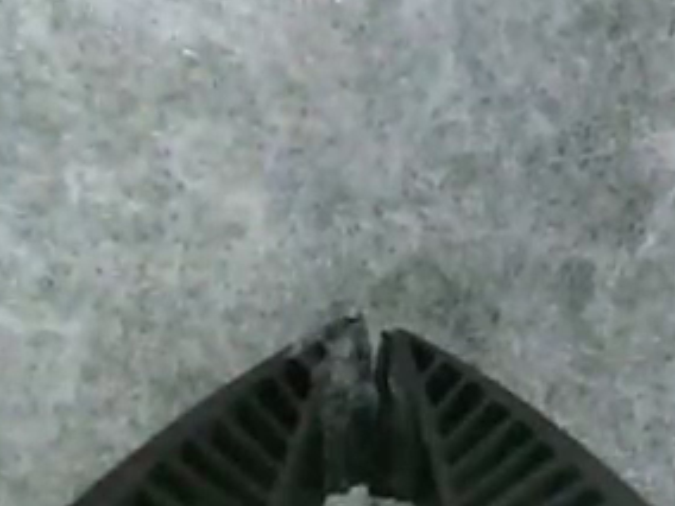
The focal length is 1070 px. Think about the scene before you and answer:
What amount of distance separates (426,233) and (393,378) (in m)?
0.031

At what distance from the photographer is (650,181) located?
15.7 centimetres

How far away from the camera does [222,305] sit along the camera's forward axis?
143mm

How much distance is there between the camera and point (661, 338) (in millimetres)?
156

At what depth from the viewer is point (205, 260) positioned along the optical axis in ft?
0.467

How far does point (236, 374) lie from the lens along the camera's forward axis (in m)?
0.143

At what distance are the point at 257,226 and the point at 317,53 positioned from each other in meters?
0.025

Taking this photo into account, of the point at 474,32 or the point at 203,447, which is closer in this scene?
the point at 203,447

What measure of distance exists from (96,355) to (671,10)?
0.097 metres

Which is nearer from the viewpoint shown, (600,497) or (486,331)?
(600,497)

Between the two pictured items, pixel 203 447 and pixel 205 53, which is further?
pixel 205 53

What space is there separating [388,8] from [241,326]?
0.160 ft

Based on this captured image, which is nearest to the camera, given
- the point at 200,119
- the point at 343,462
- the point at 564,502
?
the point at 564,502

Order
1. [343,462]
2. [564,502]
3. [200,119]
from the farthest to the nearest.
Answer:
[200,119]
[343,462]
[564,502]

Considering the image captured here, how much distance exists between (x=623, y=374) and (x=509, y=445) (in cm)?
4.9

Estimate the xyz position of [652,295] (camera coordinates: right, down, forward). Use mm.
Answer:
(47, 7, 156)

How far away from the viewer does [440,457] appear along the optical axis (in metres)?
0.109

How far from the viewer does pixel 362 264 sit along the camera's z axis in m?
0.147

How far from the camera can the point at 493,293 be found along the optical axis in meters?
0.151

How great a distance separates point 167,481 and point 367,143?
6.0 centimetres

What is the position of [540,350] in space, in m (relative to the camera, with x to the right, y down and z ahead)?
(0.029, 0.014, 0.152)

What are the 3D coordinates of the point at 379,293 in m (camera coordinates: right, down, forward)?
(0.006, 0.006, 0.147)

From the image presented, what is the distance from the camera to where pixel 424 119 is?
15.0 centimetres
